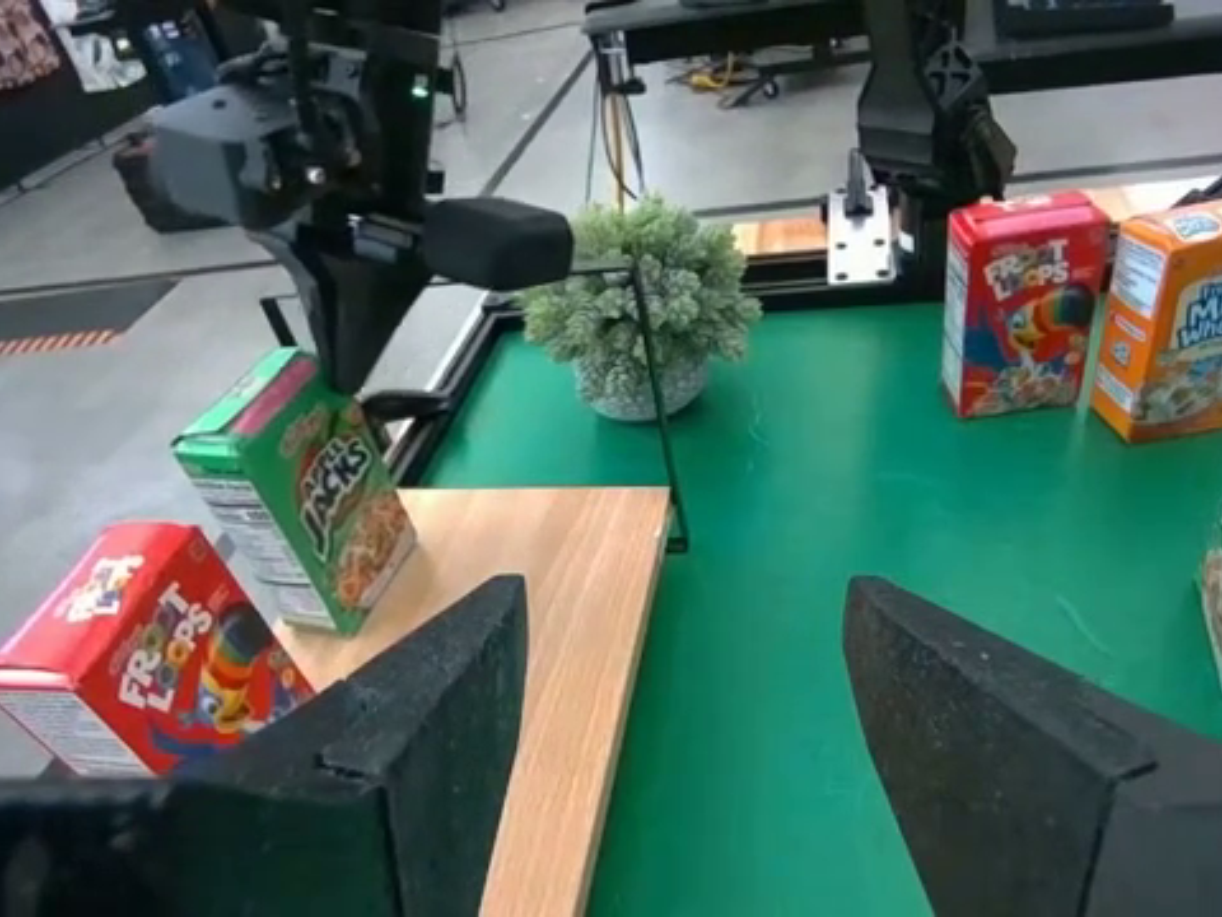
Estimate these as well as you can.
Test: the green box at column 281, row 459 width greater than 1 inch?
Yes

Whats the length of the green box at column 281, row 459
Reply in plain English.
Measured along its longest side, the green box at column 281, row 459 is about 5.0 inches.

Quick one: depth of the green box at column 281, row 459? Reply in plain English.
Along the camera's viewing axis, the green box at column 281, row 459 is 14.0 inches out.

